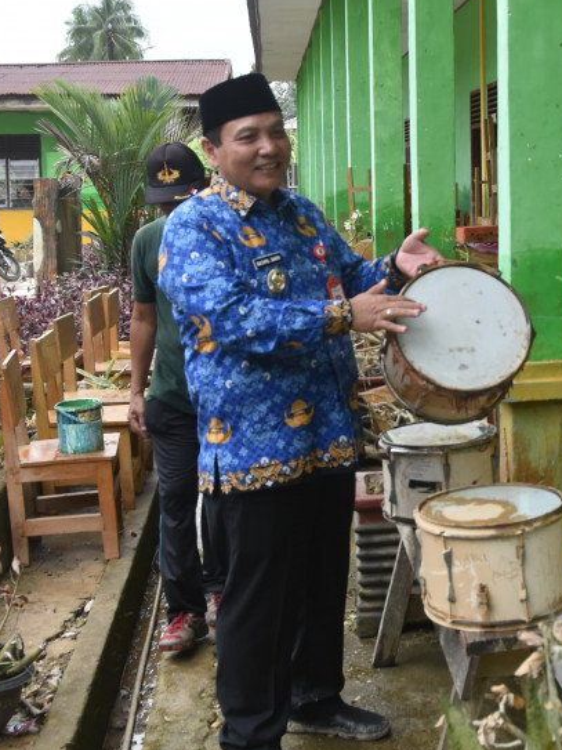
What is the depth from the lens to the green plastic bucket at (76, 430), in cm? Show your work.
Edges: (79, 398), (79, 454)
True size across the view: about 23.6 cm
Apparent size = 454 - 398 = 56 px
Focal length: about 1120 px
Depth = focal length * true size / apparent size = 1120 * 23.6 / 56 = 472.0 cm
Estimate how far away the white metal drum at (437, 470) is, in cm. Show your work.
Edges: (383, 472), (497, 472)
True size across the view: about 32.9 cm
Apparent size = 497 - 383 = 114 px
Depth = focal length * true size / apparent size = 1120 * 32.9 / 114 = 323.2 cm
